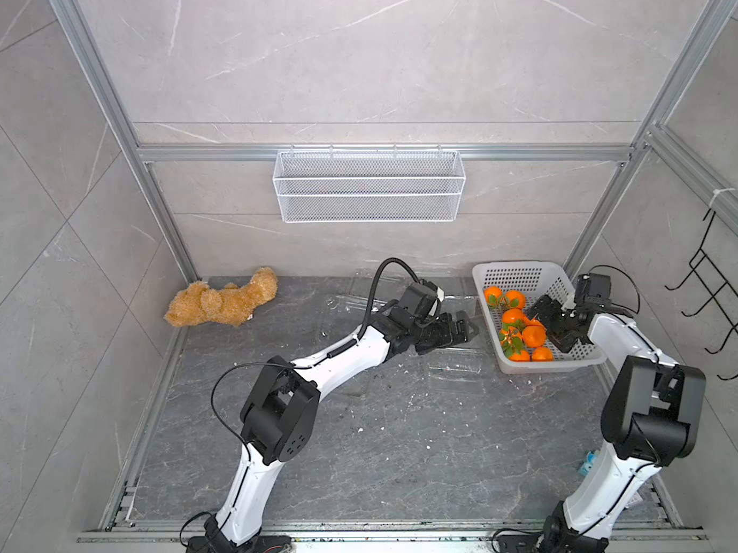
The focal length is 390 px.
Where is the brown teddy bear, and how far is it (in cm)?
(200, 302), 98.8 cm
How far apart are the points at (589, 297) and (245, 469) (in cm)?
71.0
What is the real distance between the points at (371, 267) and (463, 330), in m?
0.516
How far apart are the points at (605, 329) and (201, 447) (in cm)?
86.4
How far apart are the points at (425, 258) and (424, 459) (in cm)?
60.8
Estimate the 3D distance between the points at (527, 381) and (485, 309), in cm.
21.3
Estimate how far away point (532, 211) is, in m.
1.079
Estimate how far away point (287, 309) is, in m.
1.158
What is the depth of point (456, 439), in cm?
90.7
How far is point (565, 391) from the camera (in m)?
0.987
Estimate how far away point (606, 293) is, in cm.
77.5
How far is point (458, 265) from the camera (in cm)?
123.3
